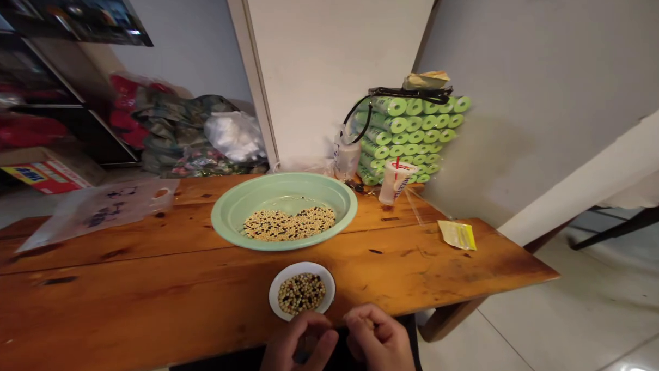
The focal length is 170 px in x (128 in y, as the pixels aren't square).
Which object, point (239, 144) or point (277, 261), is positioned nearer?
point (277, 261)

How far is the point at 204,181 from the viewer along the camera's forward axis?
731 mm

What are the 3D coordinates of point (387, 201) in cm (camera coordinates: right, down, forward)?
(19.9, 7.4, 59.1)

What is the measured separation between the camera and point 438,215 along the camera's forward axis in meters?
0.557

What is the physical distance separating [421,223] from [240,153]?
40.89 inches

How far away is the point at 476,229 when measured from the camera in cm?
50.1

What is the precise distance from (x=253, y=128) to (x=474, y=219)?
3.878ft

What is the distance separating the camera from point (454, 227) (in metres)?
0.493

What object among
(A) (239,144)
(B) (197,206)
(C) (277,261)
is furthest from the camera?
(A) (239,144)

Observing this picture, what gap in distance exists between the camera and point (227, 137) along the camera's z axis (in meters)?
0.971

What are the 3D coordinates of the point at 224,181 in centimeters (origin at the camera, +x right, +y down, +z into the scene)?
(-46.4, -2.2, 76.3)

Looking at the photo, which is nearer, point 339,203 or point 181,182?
point 339,203

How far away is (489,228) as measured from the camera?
0.507 m

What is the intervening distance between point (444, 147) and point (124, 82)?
6.809 feet

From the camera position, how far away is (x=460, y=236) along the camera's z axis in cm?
46.5

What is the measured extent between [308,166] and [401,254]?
50.8cm

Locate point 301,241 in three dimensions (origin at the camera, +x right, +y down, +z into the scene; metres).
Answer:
(-0.054, 0.144, 0.332)

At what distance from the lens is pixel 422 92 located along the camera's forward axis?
442 millimetres

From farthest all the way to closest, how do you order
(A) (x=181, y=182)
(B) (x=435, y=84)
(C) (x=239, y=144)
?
(C) (x=239, y=144)
(A) (x=181, y=182)
(B) (x=435, y=84)

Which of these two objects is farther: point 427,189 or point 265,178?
point 427,189

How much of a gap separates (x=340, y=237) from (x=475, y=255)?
13.22 inches

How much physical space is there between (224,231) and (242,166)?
962 mm

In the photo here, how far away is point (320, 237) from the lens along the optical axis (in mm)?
338
